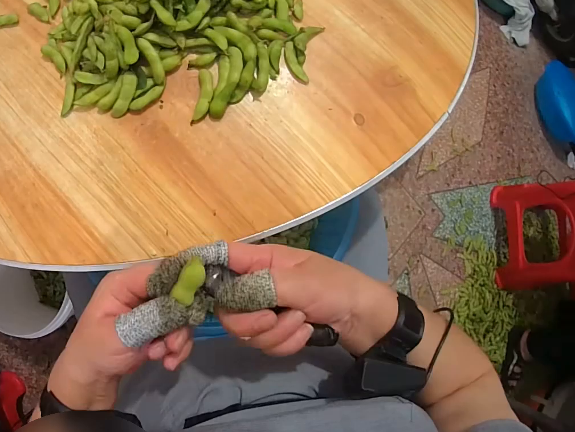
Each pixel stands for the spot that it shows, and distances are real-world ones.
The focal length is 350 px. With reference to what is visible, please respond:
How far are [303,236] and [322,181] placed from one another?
0.771 feet

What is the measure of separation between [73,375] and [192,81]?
28.6 centimetres

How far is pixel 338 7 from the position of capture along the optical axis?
0.356 meters

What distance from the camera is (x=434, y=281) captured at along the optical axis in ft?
3.896

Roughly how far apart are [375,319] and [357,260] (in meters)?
0.266

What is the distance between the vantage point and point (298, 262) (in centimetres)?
23.4

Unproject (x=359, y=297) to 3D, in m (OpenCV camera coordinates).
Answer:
(0.054, 0.057, 0.244)

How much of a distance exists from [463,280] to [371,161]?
109.3cm

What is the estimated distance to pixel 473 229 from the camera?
49.05 inches

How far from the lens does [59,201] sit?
0.277 metres

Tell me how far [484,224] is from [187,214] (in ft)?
4.303

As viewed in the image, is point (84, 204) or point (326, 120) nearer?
point (84, 204)

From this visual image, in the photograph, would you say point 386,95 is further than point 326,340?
Yes

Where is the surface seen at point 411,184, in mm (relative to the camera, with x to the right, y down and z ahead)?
(453, -114, 1202)

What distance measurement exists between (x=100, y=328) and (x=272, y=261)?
131mm

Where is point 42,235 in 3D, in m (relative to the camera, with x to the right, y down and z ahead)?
(-0.227, 0.017, 0.269)

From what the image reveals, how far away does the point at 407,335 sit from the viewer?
0.267 m

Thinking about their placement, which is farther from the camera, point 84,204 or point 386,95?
point 386,95

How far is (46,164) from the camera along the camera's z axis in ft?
0.908

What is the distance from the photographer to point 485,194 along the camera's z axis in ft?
4.160

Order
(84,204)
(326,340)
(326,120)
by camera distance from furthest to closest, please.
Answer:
(326,120) → (84,204) → (326,340)

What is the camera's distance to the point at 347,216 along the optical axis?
0.476 meters

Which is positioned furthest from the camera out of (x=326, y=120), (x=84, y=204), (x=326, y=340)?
(x=326, y=120)
